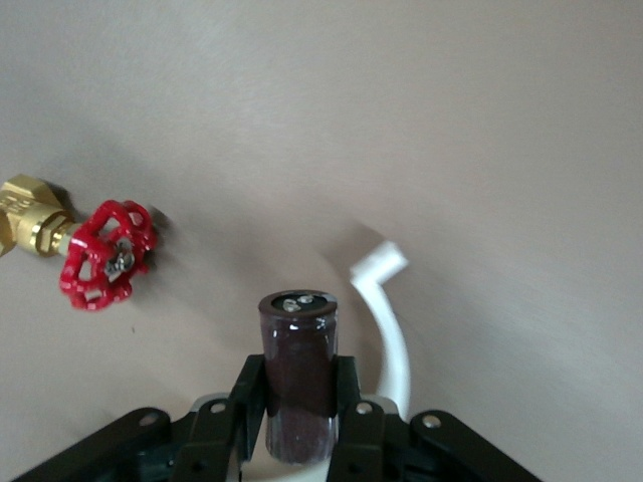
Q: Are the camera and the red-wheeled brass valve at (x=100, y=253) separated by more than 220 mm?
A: No
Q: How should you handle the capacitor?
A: Grip it gently around its sides and avoid touching or bridging the metal terminals on its end.
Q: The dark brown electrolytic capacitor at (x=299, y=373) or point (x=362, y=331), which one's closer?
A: The dark brown electrolytic capacitor at (x=299, y=373), by the look of it.
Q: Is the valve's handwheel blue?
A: No, it's red.
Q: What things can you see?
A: A brown capacitor, a brass valve with a red handwheel, a curved white strip and black gripper fingers.
